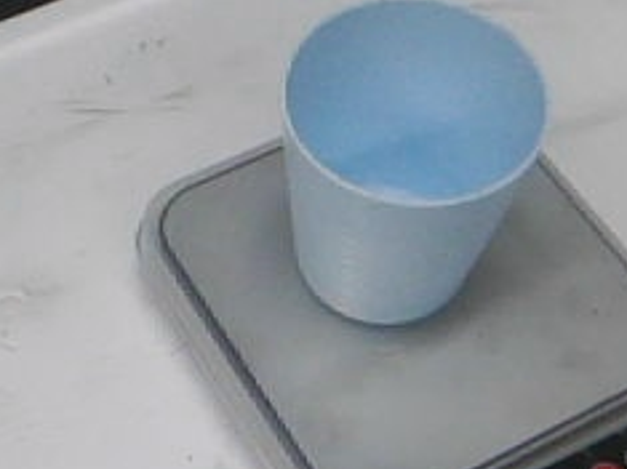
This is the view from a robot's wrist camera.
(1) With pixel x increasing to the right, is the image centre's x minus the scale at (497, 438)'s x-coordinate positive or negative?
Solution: negative
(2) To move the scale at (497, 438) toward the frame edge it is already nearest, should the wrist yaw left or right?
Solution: left
